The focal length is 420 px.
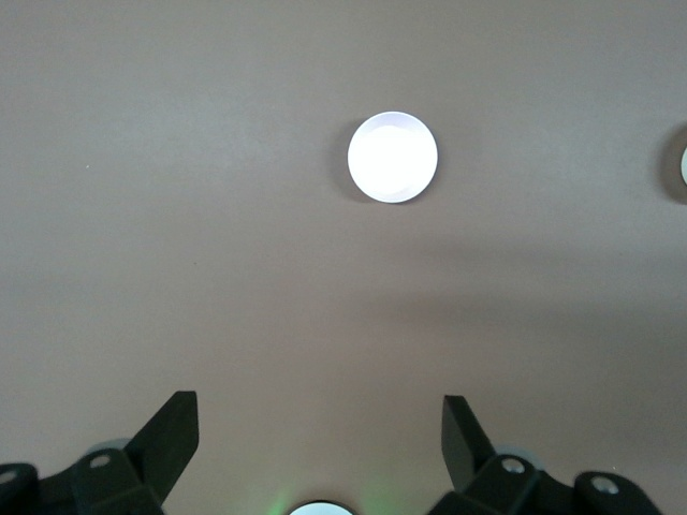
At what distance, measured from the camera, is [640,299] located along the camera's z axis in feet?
2.100

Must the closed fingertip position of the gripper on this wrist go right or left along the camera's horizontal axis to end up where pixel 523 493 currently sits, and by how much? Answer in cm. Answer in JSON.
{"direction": "right", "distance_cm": 5.2}

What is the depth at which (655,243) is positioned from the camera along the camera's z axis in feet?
2.049

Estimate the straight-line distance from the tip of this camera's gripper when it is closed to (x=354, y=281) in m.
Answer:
0.477

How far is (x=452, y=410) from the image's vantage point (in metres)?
0.139

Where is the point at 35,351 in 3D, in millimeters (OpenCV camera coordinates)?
(-499, 143, 662)

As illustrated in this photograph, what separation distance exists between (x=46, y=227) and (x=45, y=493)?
2.159ft

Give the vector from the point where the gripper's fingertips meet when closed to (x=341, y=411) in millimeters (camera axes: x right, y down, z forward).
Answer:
(2, 181, 513)

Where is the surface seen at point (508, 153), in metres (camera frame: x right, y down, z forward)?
(0.235, -0.158, 0.604)

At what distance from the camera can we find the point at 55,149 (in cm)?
60.7

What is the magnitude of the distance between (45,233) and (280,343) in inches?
15.58

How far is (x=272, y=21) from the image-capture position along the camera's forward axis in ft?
1.886

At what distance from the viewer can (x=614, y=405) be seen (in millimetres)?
670

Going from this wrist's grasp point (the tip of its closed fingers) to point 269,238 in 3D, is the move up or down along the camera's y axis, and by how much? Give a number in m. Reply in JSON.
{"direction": "up", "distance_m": 0.098}

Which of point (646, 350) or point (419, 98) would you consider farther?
point (646, 350)

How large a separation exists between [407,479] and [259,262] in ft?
1.443

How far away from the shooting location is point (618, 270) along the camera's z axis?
63.3 centimetres

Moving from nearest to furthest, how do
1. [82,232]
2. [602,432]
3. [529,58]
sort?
[529,58] < [82,232] < [602,432]

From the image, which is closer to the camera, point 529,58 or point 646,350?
point 529,58

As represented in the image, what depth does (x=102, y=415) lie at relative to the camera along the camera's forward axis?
681mm

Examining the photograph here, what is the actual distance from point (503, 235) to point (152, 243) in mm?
532

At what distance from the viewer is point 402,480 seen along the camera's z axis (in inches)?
27.48

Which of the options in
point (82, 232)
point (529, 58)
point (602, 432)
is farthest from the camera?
point (602, 432)

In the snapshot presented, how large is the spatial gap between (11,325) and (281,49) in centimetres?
59.9

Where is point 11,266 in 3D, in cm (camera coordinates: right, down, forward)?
(-51.9, 0.7, 63.8)

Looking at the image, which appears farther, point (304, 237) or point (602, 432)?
point (602, 432)

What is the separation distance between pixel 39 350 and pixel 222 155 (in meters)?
0.435
